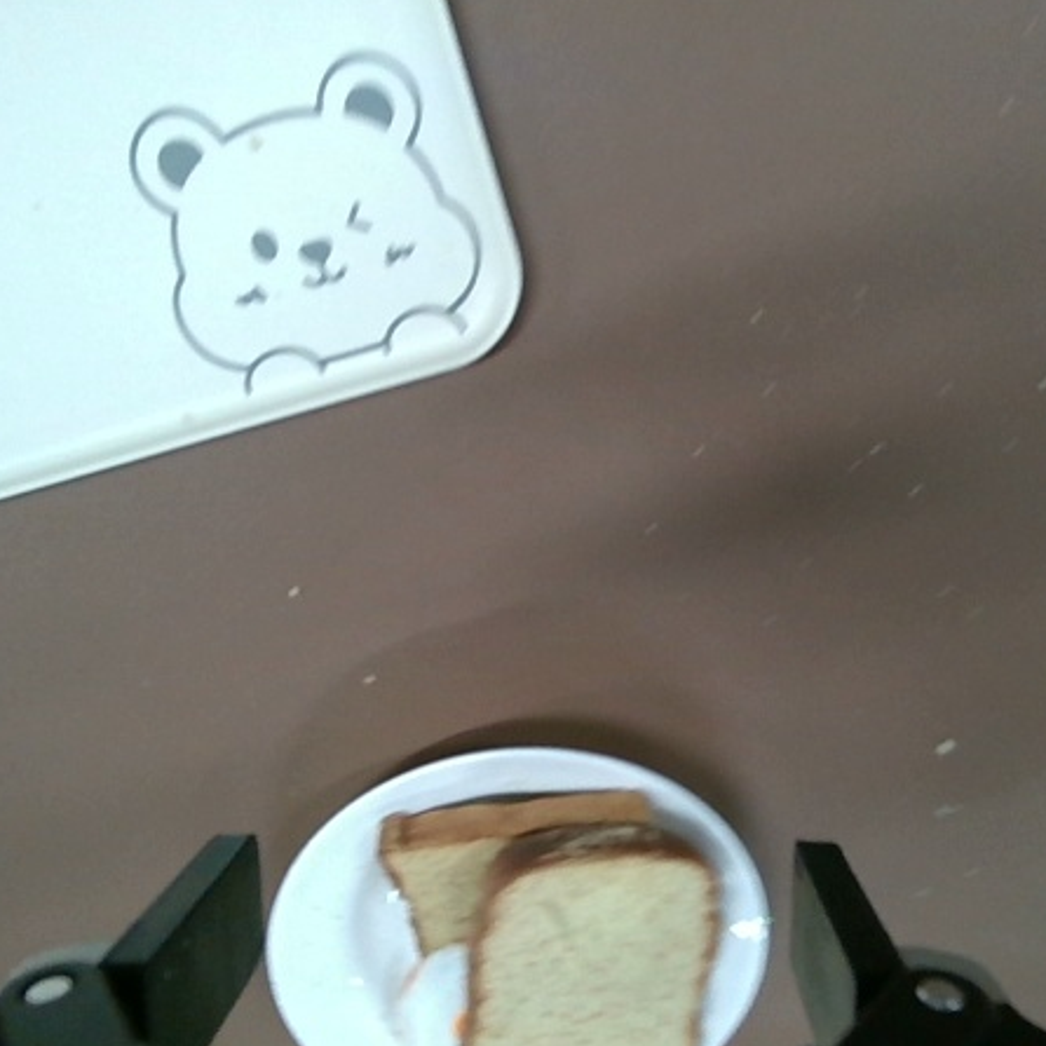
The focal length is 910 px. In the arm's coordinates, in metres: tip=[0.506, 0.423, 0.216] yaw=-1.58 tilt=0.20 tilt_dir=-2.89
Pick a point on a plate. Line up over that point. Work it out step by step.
Plate: pixel (343, 908)
Where the gripper would land: (533, 514)
Error right in the picture ≈ -0.090 m
Error up in the picture ≈ -0.177 m
Picture right, in the arm's axes = (cos(yaw), sin(yaw)) = (cos(-1.58), sin(-1.58)) = (-0.009, -1.000)
Picture up, in the arm's axes = (-sin(yaw), cos(yaw)) = (1.000, -0.009)
Move = error right × picture right + error up × picture up = -0.090 × (-0.009, -1.000) + (-0.177) × (1.000, -0.009) = (-0.176, 0.092) m
Target = tip + move = (0.506, 0.423) + (-0.176, 0.092) = (0.330, 0.515) m
Length of the move = √((-0.176)² + 0.092²) = 0.199 m
Lined up before moving (within 0.02 m)? 0.199 ≥ 0.02, so no
